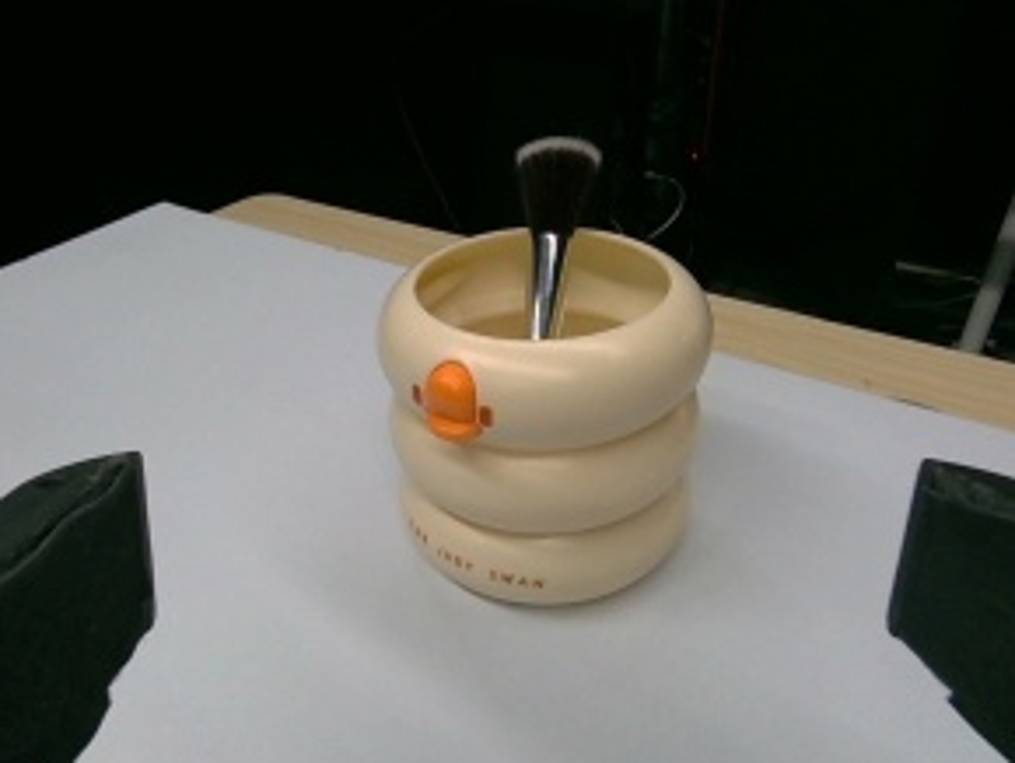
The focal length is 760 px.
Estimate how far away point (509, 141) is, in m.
1.429
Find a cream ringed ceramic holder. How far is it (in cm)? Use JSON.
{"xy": [544, 428], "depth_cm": 20.6}
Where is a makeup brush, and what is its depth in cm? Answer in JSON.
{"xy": [554, 162], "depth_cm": 24.6}
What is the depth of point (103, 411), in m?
0.377
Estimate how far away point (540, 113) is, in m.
1.381
